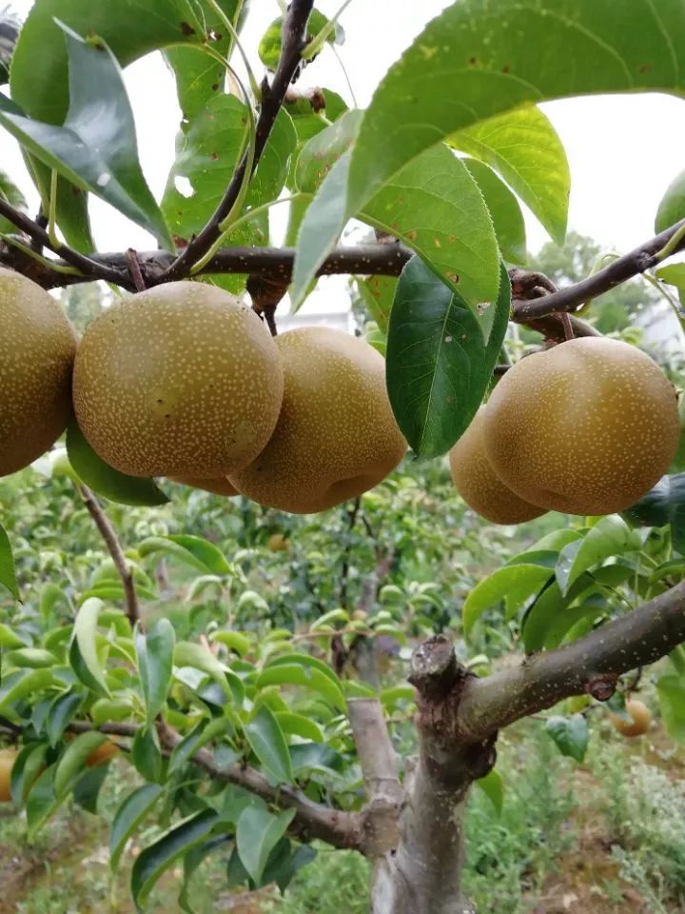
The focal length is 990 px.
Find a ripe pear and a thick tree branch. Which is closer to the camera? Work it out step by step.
Ripe pear: pixel (178, 383), depth ~ 41.3 cm
Thick tree branch: pixel (259, 787), depth ~ 77.2 cm
Comparison: 41.3 < 77.2
Answer: ripe pear
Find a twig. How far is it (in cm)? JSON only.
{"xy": [113, 551], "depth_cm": 75.9}
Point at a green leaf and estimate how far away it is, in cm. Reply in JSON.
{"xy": [438, 359], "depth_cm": 45.1}
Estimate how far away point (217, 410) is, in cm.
41.8
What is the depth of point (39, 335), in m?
0.420
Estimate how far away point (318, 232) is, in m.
0.316
